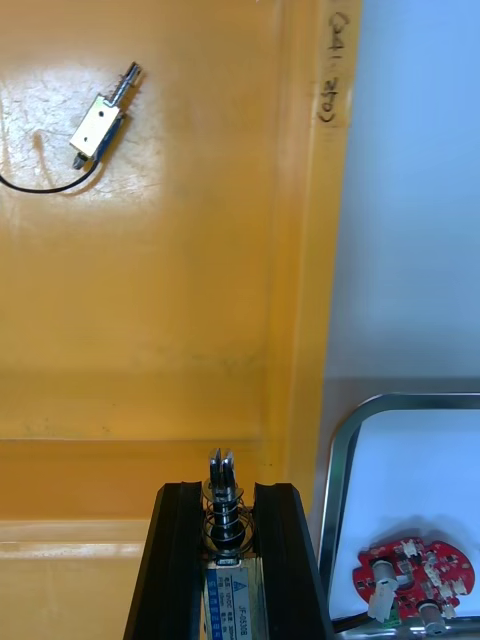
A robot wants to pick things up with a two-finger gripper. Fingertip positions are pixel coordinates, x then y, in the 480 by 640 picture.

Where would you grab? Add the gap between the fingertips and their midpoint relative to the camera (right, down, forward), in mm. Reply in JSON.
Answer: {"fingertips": [[79, 97], [138, 142]], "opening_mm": 37, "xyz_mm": [-65, -103, 211]}

